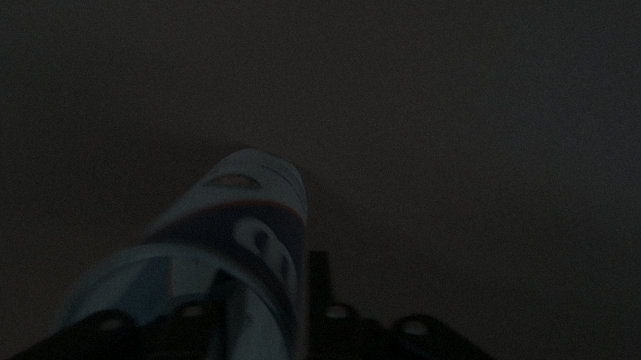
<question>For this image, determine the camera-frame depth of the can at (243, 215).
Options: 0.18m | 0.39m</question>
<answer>0.18m</answer>
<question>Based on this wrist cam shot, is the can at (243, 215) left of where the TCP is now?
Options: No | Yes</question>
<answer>Yes</answer>
